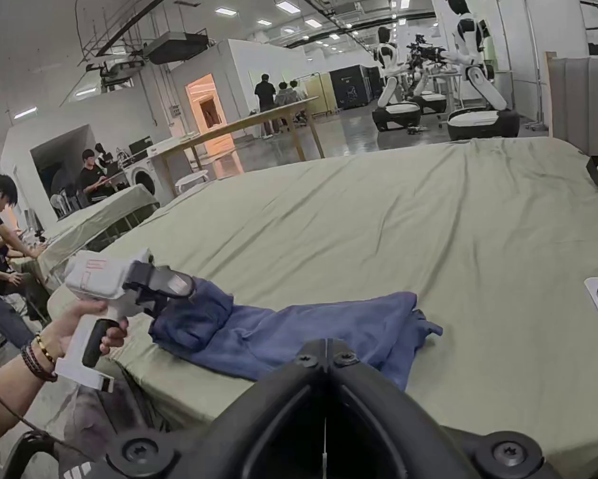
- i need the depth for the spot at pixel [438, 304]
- 13.3 inches
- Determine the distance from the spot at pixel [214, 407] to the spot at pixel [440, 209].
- 22.6 inches
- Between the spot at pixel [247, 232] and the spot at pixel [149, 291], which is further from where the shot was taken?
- The spot at pixel [247, 232]
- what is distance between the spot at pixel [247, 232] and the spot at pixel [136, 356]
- 16.8 inches
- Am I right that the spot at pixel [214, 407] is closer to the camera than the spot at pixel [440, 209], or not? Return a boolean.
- True
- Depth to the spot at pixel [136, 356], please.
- 16.5 inches
